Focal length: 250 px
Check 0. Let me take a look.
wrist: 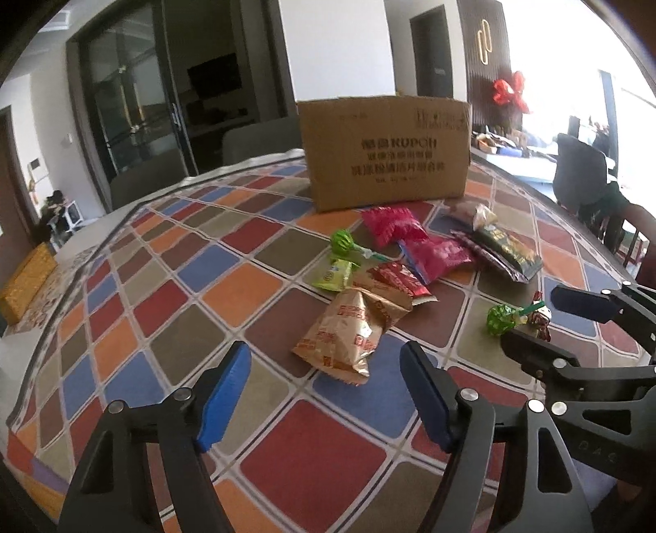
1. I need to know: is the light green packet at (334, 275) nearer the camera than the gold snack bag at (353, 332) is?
No.
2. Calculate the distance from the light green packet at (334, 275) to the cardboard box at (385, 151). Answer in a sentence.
Between the light green packet at (334, 275) and the cardboard box at (385, 151), the distance is 0.179 m.
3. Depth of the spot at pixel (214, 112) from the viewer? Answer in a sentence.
Along the camera's viewing axis, the spot at pixel (214, 112) is 2.620 m out.
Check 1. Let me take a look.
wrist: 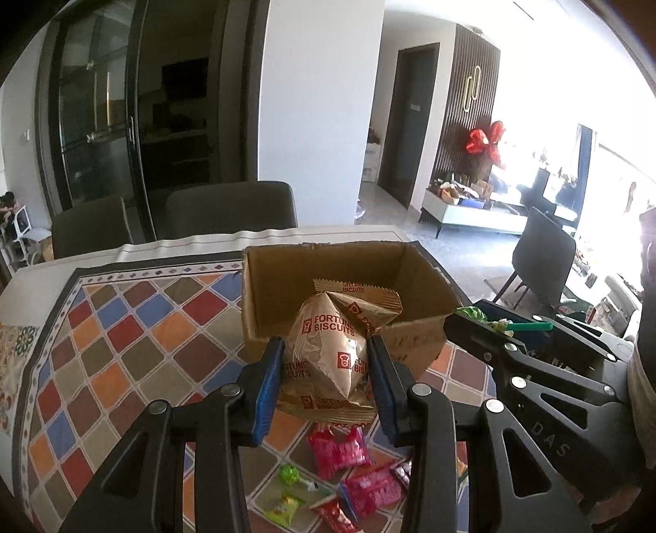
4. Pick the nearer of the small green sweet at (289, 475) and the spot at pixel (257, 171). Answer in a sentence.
Between the small green sweet at (289, 475) and the spot at pixel (257, 171), the lens is nearest to the small green sweet at (289, 475).
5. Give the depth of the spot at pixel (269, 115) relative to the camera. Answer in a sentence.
In this image, the depth of the spot at pixel (269, 115) is roughly 1.051 m.
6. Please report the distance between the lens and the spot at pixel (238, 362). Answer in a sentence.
From the viewpoint of this photo, the spot at pixel (238, 362) is 0.340 m away.
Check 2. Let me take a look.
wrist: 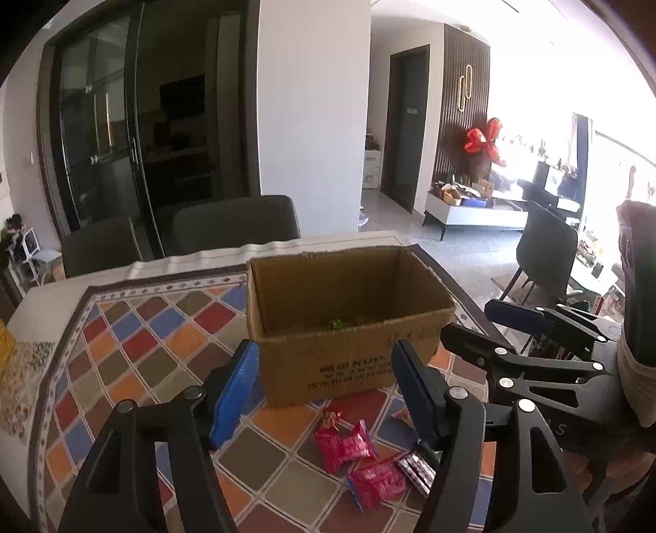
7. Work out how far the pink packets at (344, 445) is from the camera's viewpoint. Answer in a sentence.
The camera sees the pink packets at (344, 445) at a depth of 0.246 m.
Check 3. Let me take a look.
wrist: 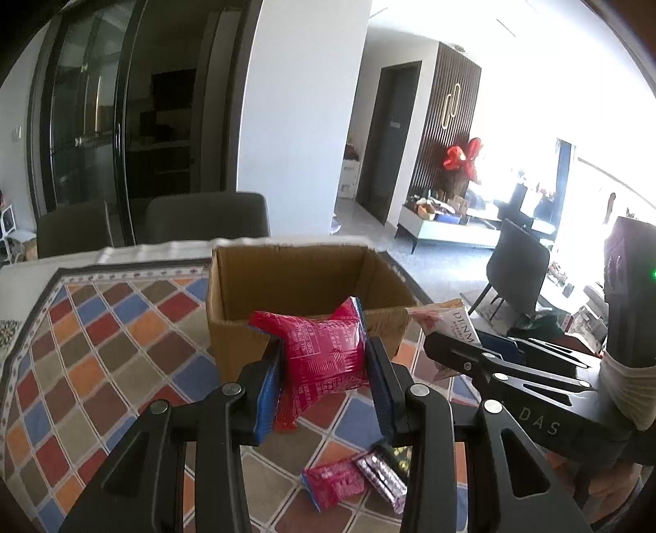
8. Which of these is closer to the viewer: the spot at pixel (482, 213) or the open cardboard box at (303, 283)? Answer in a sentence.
Measured from the camera, the closer of the spot at pixel (482, 213) and the open cardboard box at (303, 283) is the open cardboard box at (303, 283).
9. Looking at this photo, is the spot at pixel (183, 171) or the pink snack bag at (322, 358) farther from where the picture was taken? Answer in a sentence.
Comparing how far the spot at pixel (183, 171) and the pink snack bag at (322, 358) are from the camera, the farther is the spot at pixel (183, 171).
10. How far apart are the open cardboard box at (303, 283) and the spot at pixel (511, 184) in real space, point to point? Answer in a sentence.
The direct distance between the open cardboard box at (303, 283) and the spot at pixel (511, 184) works out to 3.786 m.
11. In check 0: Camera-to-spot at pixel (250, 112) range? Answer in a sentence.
The distance from the camera to the spot at pixel (250, 112) is 1.384 m.
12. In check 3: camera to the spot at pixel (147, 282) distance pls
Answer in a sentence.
The z-distance from the camera to the spot at pixel (147, 282) is 0.452 m.
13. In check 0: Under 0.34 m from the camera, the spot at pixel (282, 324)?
Yes.
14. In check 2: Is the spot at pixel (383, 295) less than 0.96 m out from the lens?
Yes.
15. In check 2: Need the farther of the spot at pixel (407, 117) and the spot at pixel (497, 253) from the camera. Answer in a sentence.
Of the two, the spot at pixel (407, 117) and the spot at pixel (497, 253), the farther is the spot at pixel (407, 117).
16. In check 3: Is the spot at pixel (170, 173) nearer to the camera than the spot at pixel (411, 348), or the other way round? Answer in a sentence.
Of the spot at pixel (411, 348) and the spot at pixel (170, 173), nearest the camera position is the spot at pixel (411, 348).
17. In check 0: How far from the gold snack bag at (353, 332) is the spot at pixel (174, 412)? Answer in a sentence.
Measured in 3D, the distance from the spot at pixel (174, 412) to the gold snack bag at (353, 332) is 0.108 m.
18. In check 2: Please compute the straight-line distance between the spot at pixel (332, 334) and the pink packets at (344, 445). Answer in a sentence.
The pink packets at (344, 445) lie at a distance from the spot at pixel (332, 334) of about 0.142 m.
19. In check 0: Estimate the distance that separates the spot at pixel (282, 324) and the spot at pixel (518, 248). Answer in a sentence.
The straight-line distance between the spot at pixel (282, 324) and the spot at pixel (518, 248) is 0.260 m.
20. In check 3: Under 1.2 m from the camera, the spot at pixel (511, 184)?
No.
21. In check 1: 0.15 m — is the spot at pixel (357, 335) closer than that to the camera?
Yes.
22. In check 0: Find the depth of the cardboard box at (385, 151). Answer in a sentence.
In camera coordinates, the cardboard box at (385, 151) has a depth of 0.280 m.
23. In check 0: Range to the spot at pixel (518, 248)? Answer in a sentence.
The spot at pixel (518, 248) is at a depth of 0.219 m.
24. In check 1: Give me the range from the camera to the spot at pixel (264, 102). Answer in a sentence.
The spot at pixel (264, 102) sits 0.999 m from the camera.
